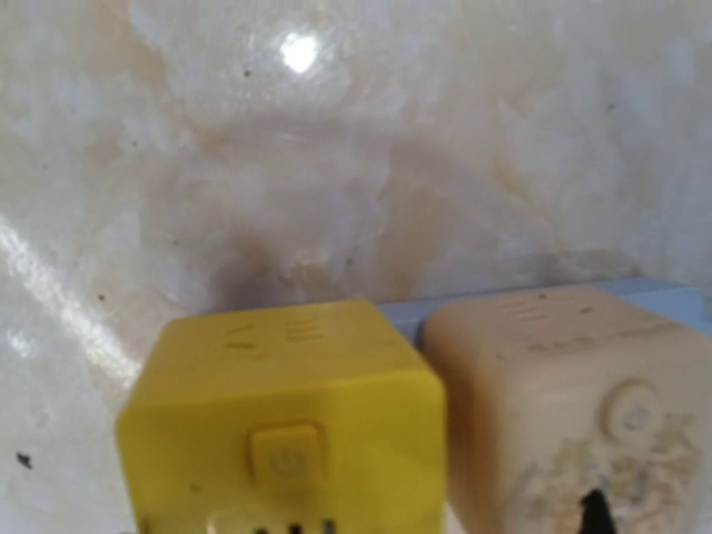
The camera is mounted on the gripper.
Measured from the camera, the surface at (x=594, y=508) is 0.110 metres away.
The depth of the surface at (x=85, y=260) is 0.168 metres.
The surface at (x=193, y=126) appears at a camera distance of 0.166 metres.
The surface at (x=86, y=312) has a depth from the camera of 0.171 metres.
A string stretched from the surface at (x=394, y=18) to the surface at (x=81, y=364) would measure 0.150 metres.
